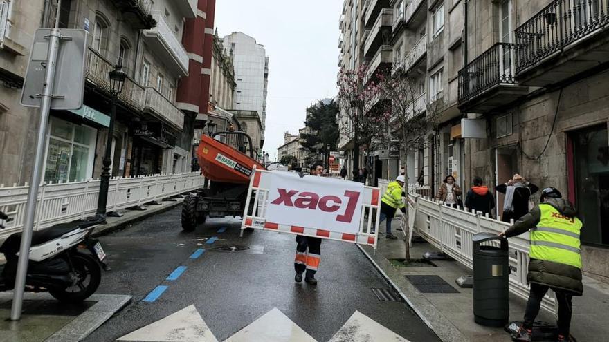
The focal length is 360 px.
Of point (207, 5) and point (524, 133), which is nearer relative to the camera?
point (524, 133)

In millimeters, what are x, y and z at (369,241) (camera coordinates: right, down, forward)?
(1054, 1149, 5863)

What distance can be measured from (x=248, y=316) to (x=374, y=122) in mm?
16426

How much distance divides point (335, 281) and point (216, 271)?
2064 millimetres

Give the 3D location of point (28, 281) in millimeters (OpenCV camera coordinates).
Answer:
(-3131, 1254, 4078)

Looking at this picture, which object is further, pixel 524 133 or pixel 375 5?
pixel 375 5

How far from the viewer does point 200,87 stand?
1118 inches

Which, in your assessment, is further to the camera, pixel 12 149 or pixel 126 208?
pixel 126 208

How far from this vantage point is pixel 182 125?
25.4 m

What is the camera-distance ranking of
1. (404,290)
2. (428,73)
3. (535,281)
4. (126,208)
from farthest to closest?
(428,73), (126,208), (404,290), (535,281)

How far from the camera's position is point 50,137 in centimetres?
1314

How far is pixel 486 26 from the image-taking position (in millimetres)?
12766

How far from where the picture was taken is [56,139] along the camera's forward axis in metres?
13.7

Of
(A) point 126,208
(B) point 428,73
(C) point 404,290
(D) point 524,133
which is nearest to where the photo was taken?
(C) point 404,290

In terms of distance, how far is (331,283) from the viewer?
595 centimetres

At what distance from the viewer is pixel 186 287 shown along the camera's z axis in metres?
5.34

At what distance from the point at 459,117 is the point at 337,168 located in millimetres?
25583

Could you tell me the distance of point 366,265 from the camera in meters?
7.37

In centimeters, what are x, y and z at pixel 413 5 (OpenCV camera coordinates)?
(640, -971, 2114)

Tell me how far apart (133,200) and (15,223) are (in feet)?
19.6

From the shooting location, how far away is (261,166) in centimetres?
1051

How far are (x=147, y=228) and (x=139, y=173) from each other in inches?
488

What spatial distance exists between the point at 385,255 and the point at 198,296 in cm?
452
